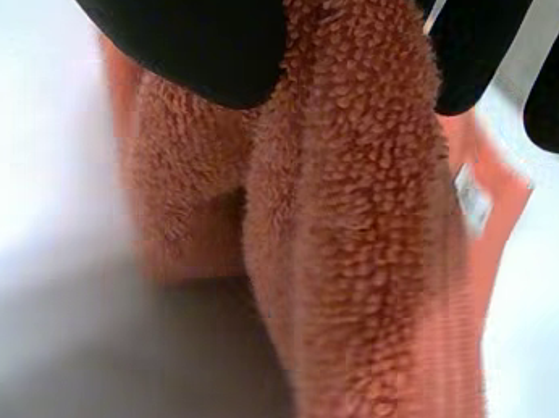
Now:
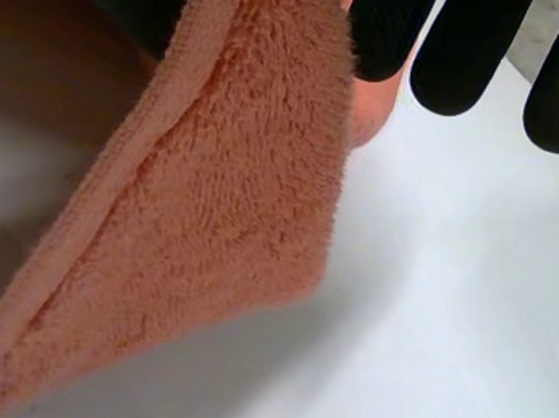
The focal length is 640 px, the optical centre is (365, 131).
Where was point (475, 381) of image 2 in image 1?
out of view
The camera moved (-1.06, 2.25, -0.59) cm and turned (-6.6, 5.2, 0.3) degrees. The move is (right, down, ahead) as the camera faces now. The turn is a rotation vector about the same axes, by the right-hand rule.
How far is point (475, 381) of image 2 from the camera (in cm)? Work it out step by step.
In image 1: out of view, so can't triangulate
Estimated depth ≈ 23.3 cm
